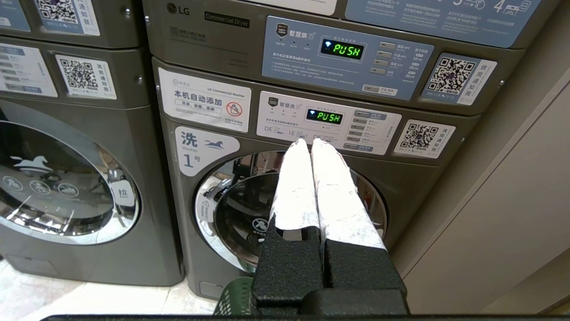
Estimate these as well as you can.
Camera distance of the spot at column 92, row 104?
[a] 48.8 inches
[b] 24.9 inches

b

Along the viewing direction, how far away is the spot at column 368, row 91?
[a] 44.1 inches
[b] 21.0 inches

b

Please determine whether the spot at column 282, row 22 is closer to the camera than the spot at column 128, row 197.
[a] No
[b] Yes

b

Please verify whether the lens is less than 10 inches from the spot at column 166, row 86.
[a] Yes
[b] No

b

What's farther from the viewpoint: the spot at column 405, row 230 or the spot at column 385, row 72?
[a] the spot at column 385, row 72
[b] the spot at column 405, row 230

b

